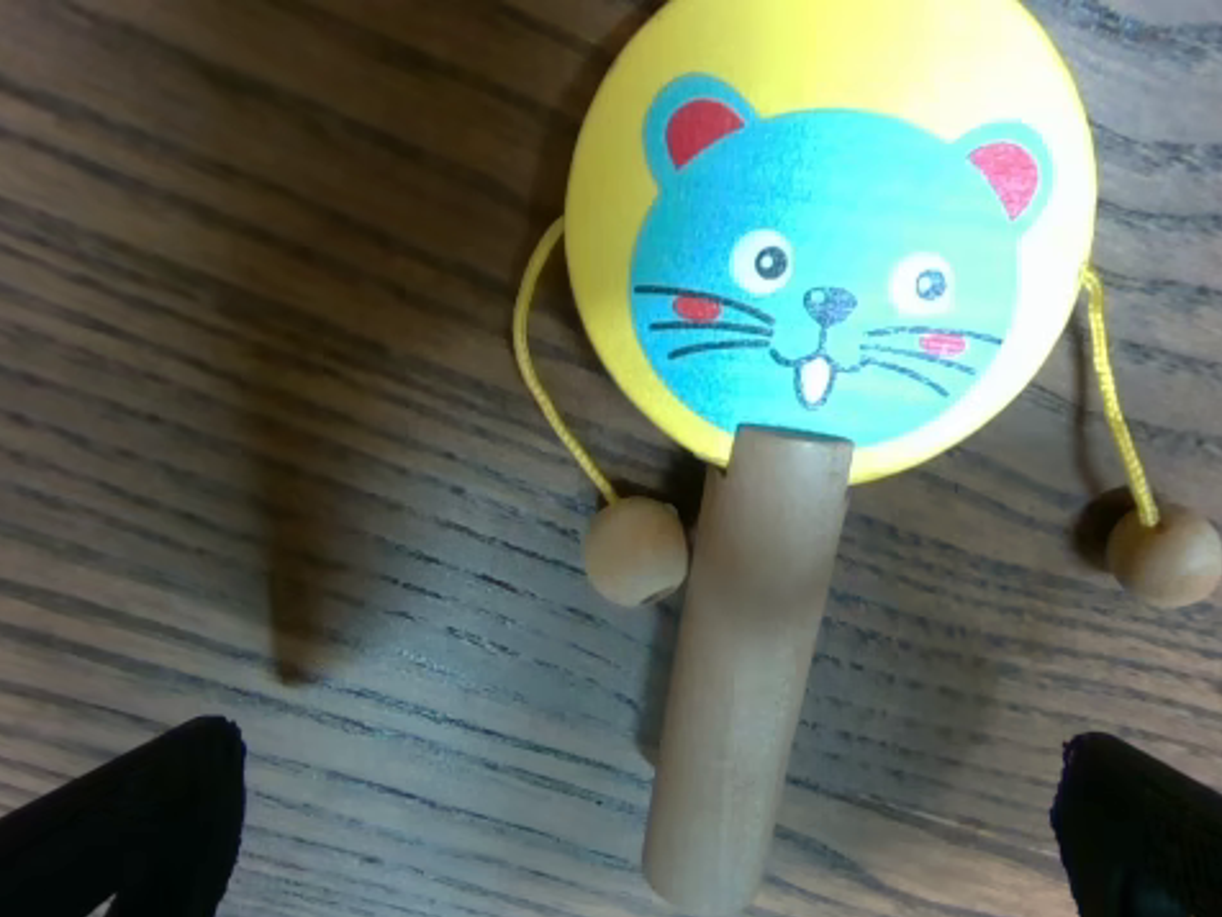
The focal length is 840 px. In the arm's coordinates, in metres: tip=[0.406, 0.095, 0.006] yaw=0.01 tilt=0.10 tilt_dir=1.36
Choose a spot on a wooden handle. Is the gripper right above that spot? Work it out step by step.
Wooden handle: at (774, 504)
Going straight down, the gripper lands at: (645, 760)
Offset right in the image ≈ 0.012 m
Offset up in the image ≈ 0.032 m
Image right, in the arm's axes = (cos(yaw), sin(yaw)) = (cos(0.01), sin(0.01)) = (1.000, 0.010)
Image up, in the arm's axes = (-sin(yaw), cos(yaw)) = (-0.010, 1.000)
Move = offset right × image right + offset up × image up = 0.012 × (1.000, 0.010) + 0.032 × (-0.010, 1.000) = (0.012, 0.032) m
Target = tip + move = (0.406, 0.095) + (0.012, 0.032) = (0.418, 0.127) m
Distance to move = √(0.012² + 0.032²) = 0.034 m
Lined up (within 0.02 m)? 0.034 ≥ 0.02, so no
